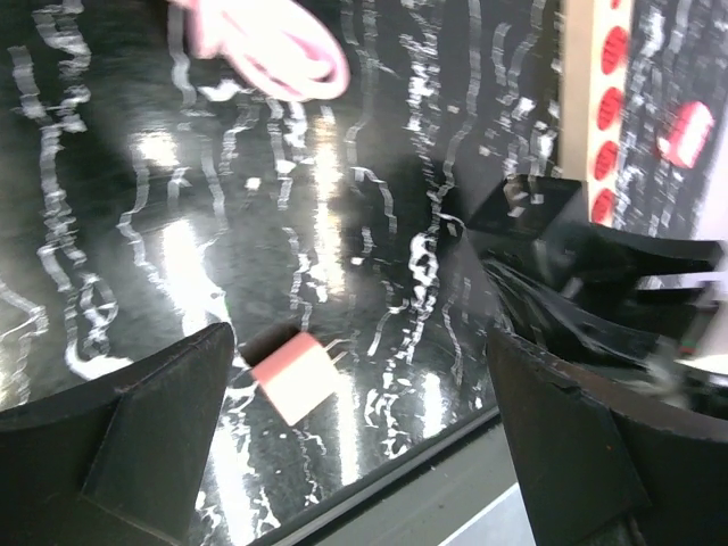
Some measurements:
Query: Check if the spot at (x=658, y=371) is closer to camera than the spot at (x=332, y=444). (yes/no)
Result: yes
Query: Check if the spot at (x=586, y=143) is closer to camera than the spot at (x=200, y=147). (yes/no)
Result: no
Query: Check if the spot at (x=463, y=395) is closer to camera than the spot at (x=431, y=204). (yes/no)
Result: no
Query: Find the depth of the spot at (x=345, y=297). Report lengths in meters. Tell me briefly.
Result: I'd say 0.303 m.
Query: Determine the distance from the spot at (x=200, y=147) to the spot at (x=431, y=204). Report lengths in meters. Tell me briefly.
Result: Straight line: 0.168 m.
